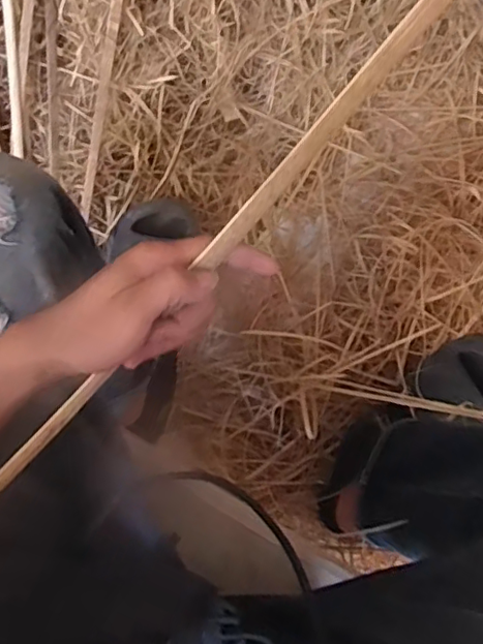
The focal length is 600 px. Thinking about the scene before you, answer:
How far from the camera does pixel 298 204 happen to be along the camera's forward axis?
0.893m

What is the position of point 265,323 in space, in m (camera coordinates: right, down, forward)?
(0.035, -0.003, 0.857)

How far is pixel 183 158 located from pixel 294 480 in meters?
0.469

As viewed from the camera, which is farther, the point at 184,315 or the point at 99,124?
the point at 99,124

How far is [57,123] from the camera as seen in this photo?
72.5 cm

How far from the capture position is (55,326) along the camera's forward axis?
376 millimetres

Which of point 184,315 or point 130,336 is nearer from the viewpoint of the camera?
point 130,336

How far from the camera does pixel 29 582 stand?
455mm

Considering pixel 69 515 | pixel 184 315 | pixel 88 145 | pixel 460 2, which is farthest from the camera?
pixel 460 2

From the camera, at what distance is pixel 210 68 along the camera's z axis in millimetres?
754

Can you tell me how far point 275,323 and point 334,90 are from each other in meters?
0.362

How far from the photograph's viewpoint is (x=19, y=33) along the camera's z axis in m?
0.665

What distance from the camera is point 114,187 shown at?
0.802 m

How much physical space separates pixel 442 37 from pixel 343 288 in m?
0.421

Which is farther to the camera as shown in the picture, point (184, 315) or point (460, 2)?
point (460, 2)

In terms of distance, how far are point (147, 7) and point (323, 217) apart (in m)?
0.385

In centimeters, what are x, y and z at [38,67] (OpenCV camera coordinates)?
(-24.5, -31.0, 69.9)

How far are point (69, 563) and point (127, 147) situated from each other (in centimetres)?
50.9

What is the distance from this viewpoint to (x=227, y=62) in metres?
0.748

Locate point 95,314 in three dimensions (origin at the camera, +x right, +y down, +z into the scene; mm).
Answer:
(-87, -7, 365)

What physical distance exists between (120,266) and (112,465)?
188 mm

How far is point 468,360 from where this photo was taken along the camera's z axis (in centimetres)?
74.1

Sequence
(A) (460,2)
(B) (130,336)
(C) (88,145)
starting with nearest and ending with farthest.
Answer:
(B) (130,336) < (C) (88,145) < (A) (460,2)
